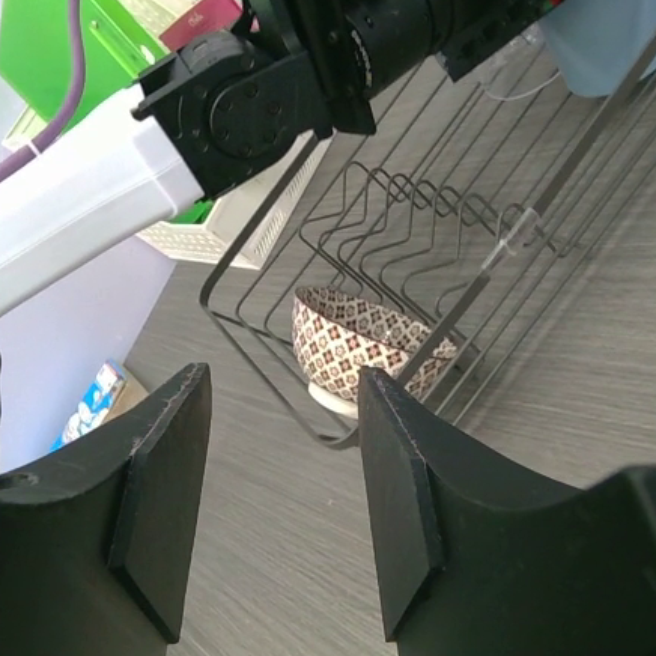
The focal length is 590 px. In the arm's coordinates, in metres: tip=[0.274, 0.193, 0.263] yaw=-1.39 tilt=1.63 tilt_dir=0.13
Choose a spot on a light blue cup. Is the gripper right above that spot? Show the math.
Light blue cup: pixel (596, 33)
Where the gripper would land: (632, 613)
Offset right in the image: about 0.129 m (measured in the arm's xy plane; from this camera angle, the point appears left of the landing spot)
Offset up in the image: about 0.309 m
Image right, in the arm's axes = (cos(yaw), sin(yaw)) = (cos(-1.39), sin(-1.39)) = (0.180, -0.984)
Image up, in the arm's axes = (-sin(yaw), cos(yaw)) = (0.984, 0.180)
Move = offset right * image right + offset up * image up = 0.129 * (0.180, -0.984) + 0.309 * (0.984, 0.180) = (0.327, -0.071) m
Goal = tip + move = (0.274, 0.193) + (0.327, -0.071) = (0.601, 0.122) m
Length of the move = sqrt(0.327^2 + (-0.071)^2) = 0.335 m
Lined up (within 0.02 m)? 0.335 >= 0.02, so no
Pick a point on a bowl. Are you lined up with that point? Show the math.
Bowl: pixel (345, 333)
Where the gripper would land: (632, 613)
Offset right in the image: about -0.066 m
Offset up in the image: about 0.137 m
Image right, in the arm's axes = (cos(yaw), sin(yaw)) = (cos(-1.39), sin(-1.39)) = (0.180, -0.984)
Image up, in the arm's axes = (-sin(yaw), cos(yaw)) = (0.984, 0.180)
Move = offset right * image right + offset up * image up = -0.066 * (0.180, -0.984) + 0.137 * (0.984, 0.180) = (0.123, 0.090) m
Goal = tip + move = (0.274, 0.193) + (0.123, 0.090) = (0.397, 0.283) m
Length of the move = sqrt(0.123^2 + 0.090^2) = 0.152 m
Lined up (within 0.02 m)? 0.152 >= 0.02, so no
